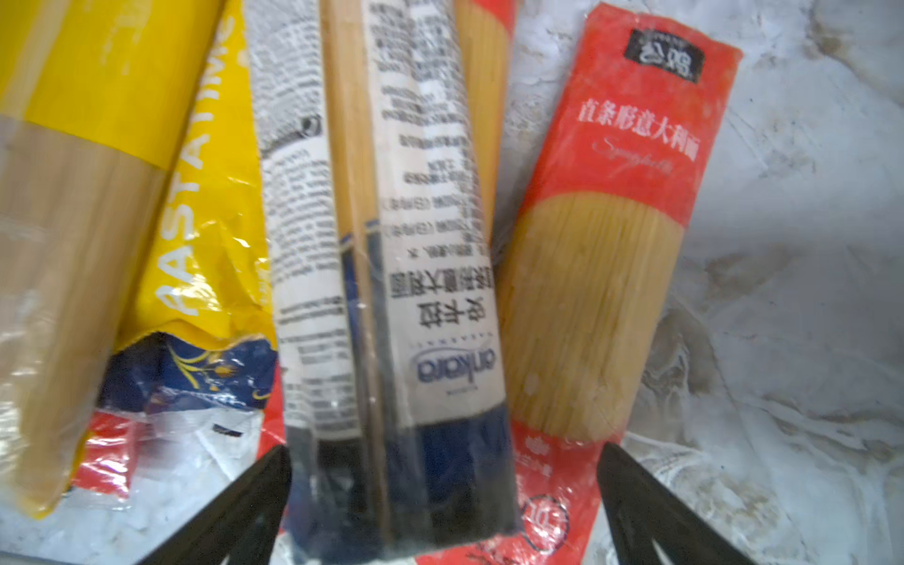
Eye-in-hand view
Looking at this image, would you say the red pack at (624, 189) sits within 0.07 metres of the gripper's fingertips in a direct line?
No.

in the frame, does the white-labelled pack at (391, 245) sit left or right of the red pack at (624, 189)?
Left.

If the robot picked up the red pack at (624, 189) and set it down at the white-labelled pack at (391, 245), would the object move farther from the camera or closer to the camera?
Closer.

